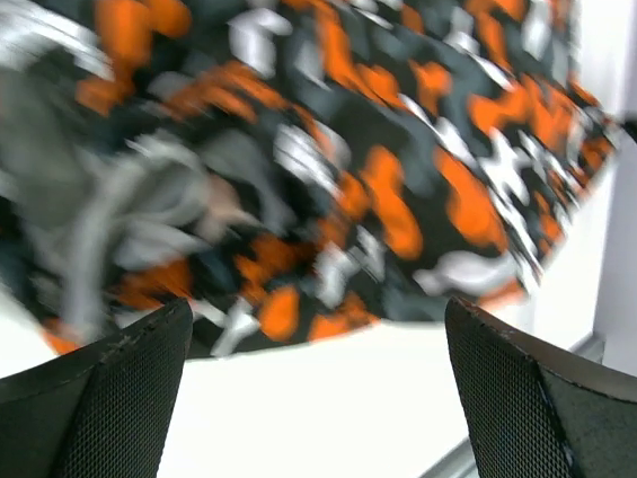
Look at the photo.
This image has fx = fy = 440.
Operator: Which has the larger distance to the camera, the point at (486,161) or the point at (472,257)? Return JSON.
Robot: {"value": "point at (486,161)"}
Operator: Say the depth of the point at (602,65). [centimeters] Round it. Return JSON.
Robot: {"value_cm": 56}
Operator: Measure how far the point at (472,257) and the point at (615,415) are from each other. [centimeters] Round it. Return JSON.
Robot: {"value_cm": 16}
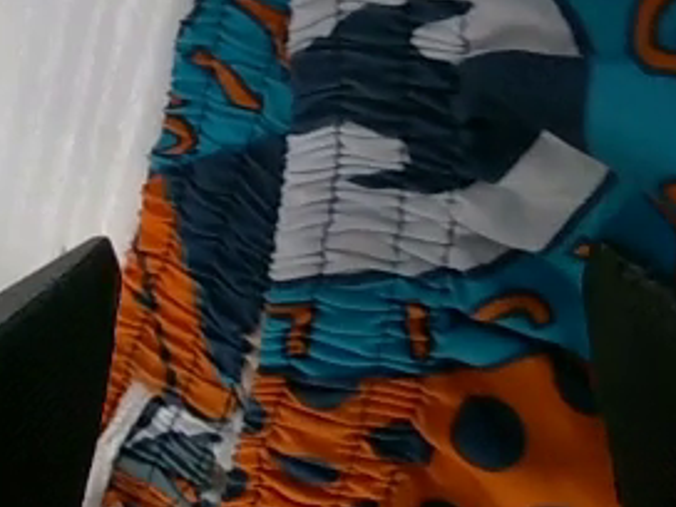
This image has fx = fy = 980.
Operator: Which has the larger distance to the camera, the point at (33,242) or the point at (441,13)? Return JSON.
Robot: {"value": "point at (33,242)"}
Operator: Say the depth of the point at (142,331). [centimeters] Round it. Return JSON.
Robot: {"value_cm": 17}
Operator: Measure how far the point at (142,331) and the point at (55,195) are from each other. [centimeters] Round it. Return JSON.
Robot: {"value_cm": 3}
